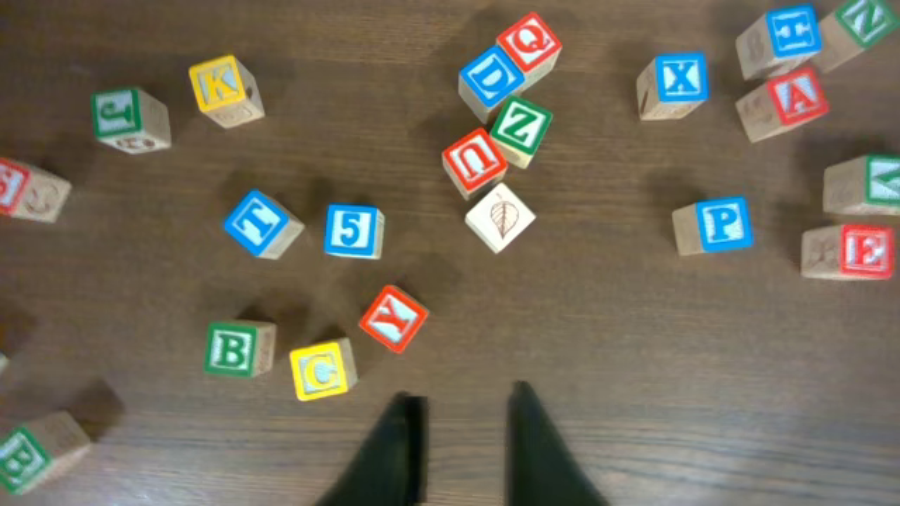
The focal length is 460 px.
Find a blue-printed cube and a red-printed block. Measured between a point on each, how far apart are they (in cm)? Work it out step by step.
Blue-printed cube: pixel (355, 229), depth ≈ 27.6 cm
Red-printed block: pixel (395, 316), depth ≈ 27.1 cm
Difference across the image ≈ 5.8 cm
Depth difference = 27.6 − 27.1 = 0.5 cm
Total distance = √(difference across the image² + depth difference²) = √(5.8² + 0.5²) = 5.8 cm
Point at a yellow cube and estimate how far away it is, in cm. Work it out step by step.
Pixel: (324, 366)
Opposite edges: (294, 376), (353, 363)
Size in pixels = √((353 − 294)² + (376 − 363)²) = 60 px
Physical size ≈ 3.5 cm
Depth = focal length × physical size / size in pixels = 460 × 3.5 / 60 = 26.8 cm
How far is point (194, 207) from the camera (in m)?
0.31
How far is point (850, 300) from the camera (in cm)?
29.8
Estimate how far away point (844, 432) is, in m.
0.29
